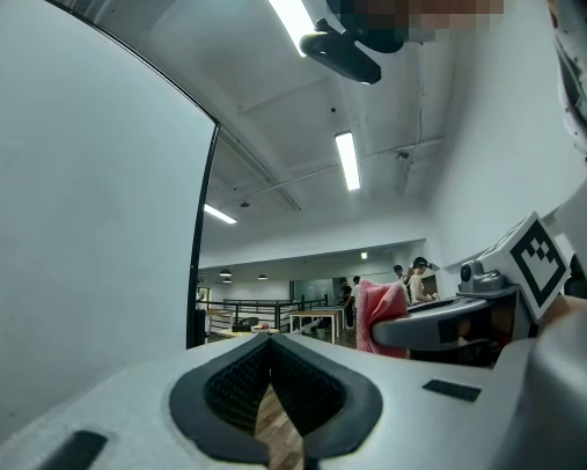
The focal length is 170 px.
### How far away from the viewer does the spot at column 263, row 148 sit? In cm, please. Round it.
265

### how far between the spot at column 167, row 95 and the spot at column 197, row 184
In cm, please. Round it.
26

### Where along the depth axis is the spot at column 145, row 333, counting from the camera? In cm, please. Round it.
21

